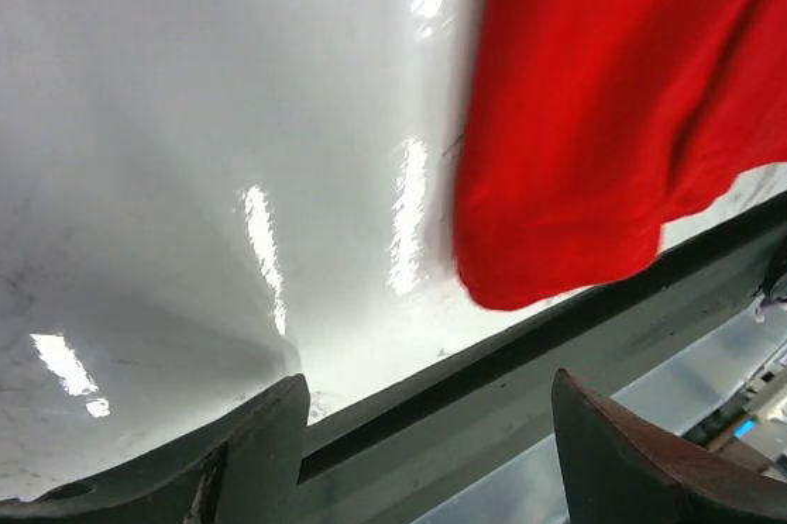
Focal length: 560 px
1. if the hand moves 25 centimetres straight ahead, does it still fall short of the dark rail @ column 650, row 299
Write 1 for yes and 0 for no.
0
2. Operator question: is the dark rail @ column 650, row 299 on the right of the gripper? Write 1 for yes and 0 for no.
1
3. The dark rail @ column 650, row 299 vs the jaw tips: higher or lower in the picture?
higher
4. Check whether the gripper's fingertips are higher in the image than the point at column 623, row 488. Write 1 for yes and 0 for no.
1
